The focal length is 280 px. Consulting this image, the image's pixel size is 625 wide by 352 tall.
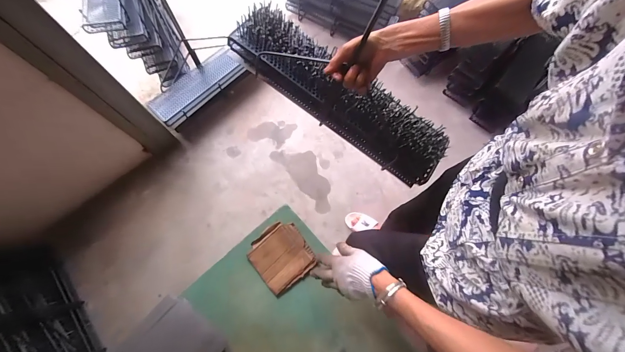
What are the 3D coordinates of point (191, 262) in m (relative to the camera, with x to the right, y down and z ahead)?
(-0.513, 0.363, 1.172)

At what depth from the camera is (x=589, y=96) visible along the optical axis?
205 millimetres

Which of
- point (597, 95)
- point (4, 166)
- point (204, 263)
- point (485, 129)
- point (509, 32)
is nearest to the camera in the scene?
point (597, 95)

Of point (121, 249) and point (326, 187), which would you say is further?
point (326, 187)

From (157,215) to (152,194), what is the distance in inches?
3.67

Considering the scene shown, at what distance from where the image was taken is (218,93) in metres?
1.448

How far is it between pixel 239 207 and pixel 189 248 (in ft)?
0.882

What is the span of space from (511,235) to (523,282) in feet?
0.148

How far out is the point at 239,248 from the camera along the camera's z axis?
2.254 feet

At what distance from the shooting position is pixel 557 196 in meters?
0.230

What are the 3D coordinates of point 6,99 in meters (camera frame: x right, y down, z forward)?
(-0.861, -0.214, 0.780)

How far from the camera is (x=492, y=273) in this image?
0.382 meters

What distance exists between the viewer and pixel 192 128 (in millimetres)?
1399

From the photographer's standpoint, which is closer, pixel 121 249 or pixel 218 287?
pixel 218 287

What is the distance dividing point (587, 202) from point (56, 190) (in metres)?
1.323

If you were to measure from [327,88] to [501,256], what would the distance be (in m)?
0.509

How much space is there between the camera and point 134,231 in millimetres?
1121

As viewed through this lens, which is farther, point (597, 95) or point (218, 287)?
point (218, 287)

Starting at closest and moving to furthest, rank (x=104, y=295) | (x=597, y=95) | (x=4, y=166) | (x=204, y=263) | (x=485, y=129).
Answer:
1. (x=597, y=95)
2. (x=4, y=166)
3. (x=104, y=295)
4. (x=204, y=263)
5. (x=485, y=129)

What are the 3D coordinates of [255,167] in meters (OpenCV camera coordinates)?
(-0.285, -0.043, 1.399)

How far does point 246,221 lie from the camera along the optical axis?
1282mm

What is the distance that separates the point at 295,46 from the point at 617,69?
0.613m

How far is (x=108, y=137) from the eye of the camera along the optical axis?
1.043 meters
